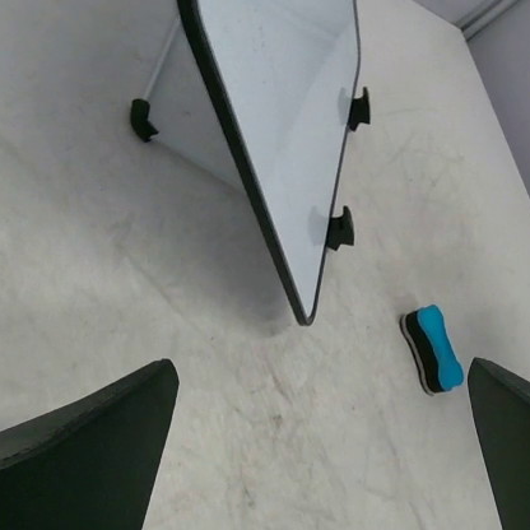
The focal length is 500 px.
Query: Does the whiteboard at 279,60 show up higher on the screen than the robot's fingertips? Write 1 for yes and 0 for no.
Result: 1
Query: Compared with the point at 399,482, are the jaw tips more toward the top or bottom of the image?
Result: top
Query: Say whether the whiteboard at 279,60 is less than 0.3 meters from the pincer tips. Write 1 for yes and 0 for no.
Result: 1
